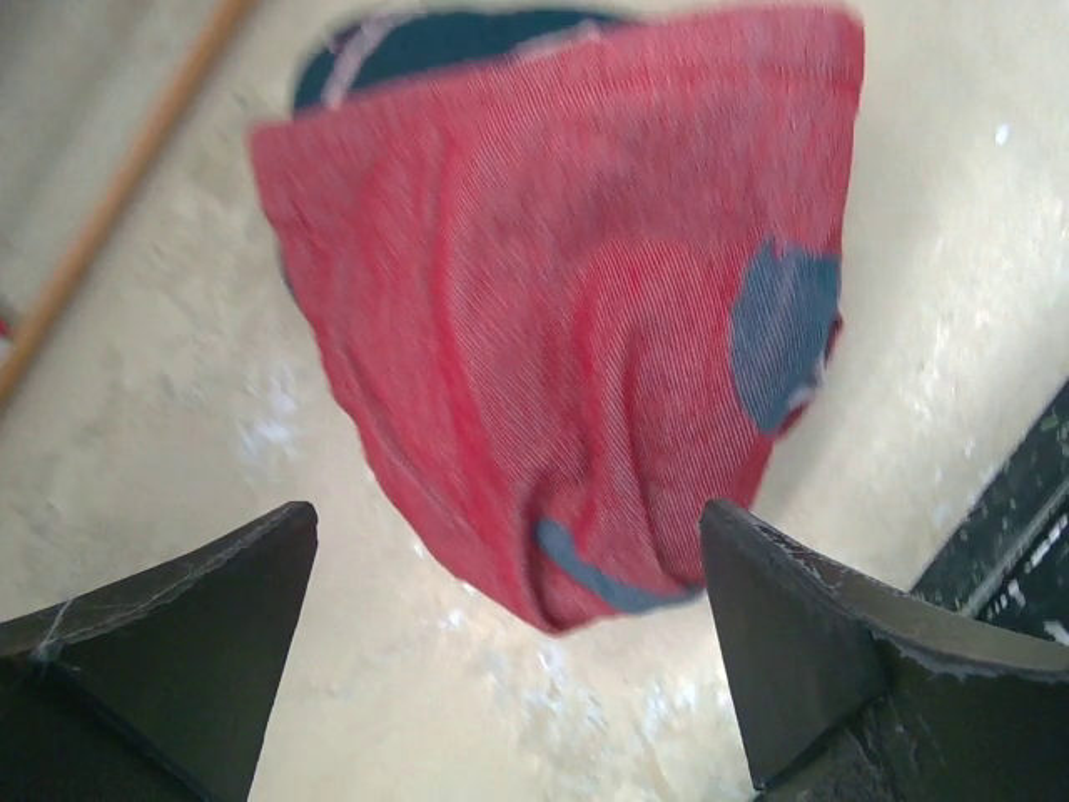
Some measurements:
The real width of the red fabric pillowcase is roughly 0.214 meters.
